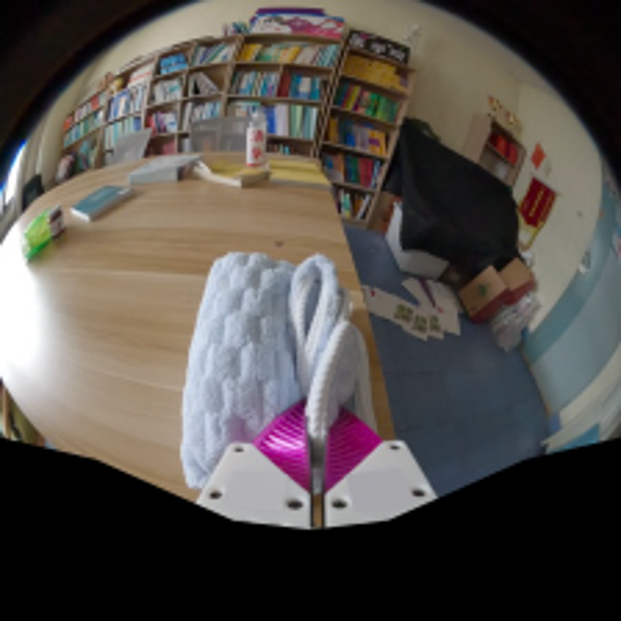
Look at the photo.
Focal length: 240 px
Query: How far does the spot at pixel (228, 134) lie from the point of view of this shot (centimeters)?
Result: 115
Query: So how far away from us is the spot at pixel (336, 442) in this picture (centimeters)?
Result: 10
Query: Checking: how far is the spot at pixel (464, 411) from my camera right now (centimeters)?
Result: 102
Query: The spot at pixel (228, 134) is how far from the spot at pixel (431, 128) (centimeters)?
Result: 178
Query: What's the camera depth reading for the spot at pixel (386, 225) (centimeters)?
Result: 213
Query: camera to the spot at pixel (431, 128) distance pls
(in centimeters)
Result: 154
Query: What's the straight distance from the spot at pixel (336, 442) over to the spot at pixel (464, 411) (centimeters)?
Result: 131
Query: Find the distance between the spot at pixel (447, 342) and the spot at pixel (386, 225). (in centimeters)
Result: 128
